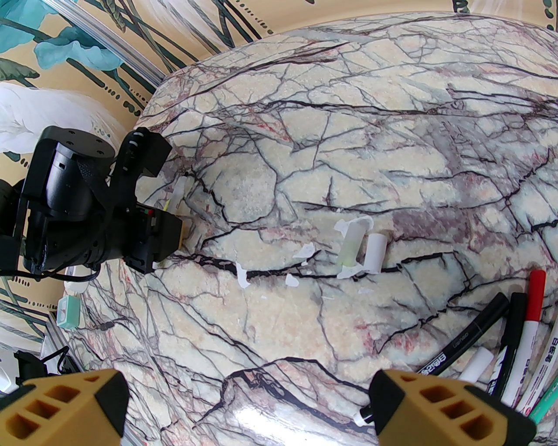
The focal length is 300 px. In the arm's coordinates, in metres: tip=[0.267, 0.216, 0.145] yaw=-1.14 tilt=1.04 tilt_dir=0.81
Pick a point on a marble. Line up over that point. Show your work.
Marble: at (417, 123)
Spot straight below the gripper: (358, 356)
Gap right in the image ~ 0.099 m
Gap up in the image ~ 0.203 m
Image right, in the arm's axes = (cos(yaw), sin(yaw)) = (cos(-1.14), sin(-1.14)) = (0.418, -0.909)
Image up, in the arm's axes = (-sin(yaw), cos(yaw)) = (0.909, 0.418)
Move = gap right * image right + gap up * image up = 0.099 * (0.418, -0.909) + 0.203 * (0.909, 0.418) = (0.226, -0.005) m
New position = tip + move = (0.267, 0.216) + (0.226, -0.005) = (0.493, 0.211) m
Distance to move = sqrt(0.226**2 + (-0.005)**2) = 0.226 m
Already lined up (within 0.02 m)? 0.226 >= 0.02, so no
